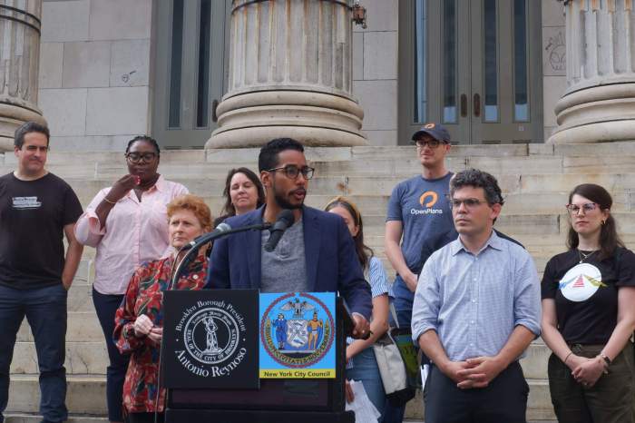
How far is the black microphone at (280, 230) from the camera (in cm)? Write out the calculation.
Edge pixels: (292, 210), (264, 248)
Real size across the view ≈ 19.2 cm
Size in pixels = √((292 − 264)² + (248 − 210)²) = 47 px
Focal length ≈ 910 px
Depth = focal length × real size / size in pixels = 910 × 19.2 / 47 = 371.7 cm
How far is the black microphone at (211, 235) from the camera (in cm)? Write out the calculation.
Edge pixels: (189, 249), (228, 224)
Real size across the view ≈ 19.2 cm
Size in pixels = √((228 − 189)² + (249 − 224)²) = 46 px
Depth = focal length × real size / size in pixels = 910 × 19.2 / 46 = 379.8 cm
